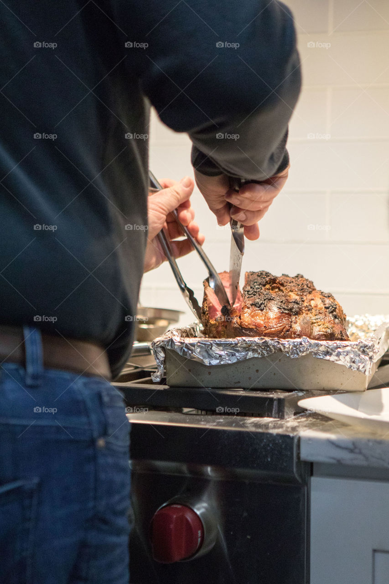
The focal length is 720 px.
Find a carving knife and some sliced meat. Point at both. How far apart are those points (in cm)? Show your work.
Carving knife: pixel (235, 249), depth ≈ 105.7 cm
Sliced meat: pixel (275, 310), depth ≈ 104.1 cm
Offset in the image plane ≈ 10.5 cm
Depth offset = 105.7 - 104.1 = 1.6 cm
Straight-line distance = sqrt(offset in the image plane^2 + depth offset^2) = sqrt(10.5^2 + 1.6^2) = 10.6 cm
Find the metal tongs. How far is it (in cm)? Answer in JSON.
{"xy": [203, 257], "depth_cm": 112.4}
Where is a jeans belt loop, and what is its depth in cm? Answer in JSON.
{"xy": [33, 356], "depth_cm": 72.0}
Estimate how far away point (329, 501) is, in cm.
76.8
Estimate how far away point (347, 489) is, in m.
0.77
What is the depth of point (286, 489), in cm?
77.1
